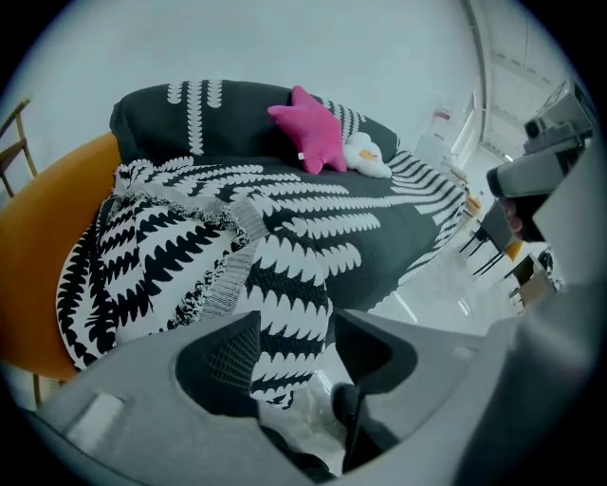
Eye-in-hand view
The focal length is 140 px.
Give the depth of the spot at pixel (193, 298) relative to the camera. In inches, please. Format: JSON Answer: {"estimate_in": 4.7}
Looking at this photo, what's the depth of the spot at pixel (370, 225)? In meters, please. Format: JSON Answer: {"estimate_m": 0.306}
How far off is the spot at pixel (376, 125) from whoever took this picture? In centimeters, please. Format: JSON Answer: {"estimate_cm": 68.2}
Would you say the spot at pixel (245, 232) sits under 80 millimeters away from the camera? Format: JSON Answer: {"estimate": false}
